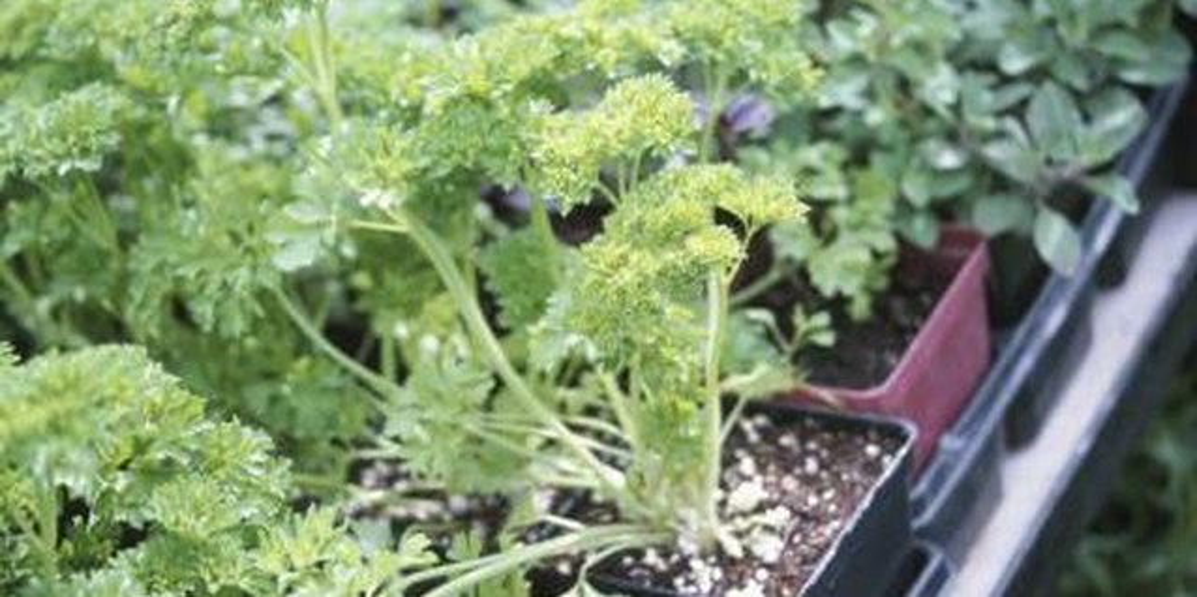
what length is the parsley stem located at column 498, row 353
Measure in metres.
About 0.119 m

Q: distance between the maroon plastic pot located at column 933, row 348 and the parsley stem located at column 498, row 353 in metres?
About 0.175 m

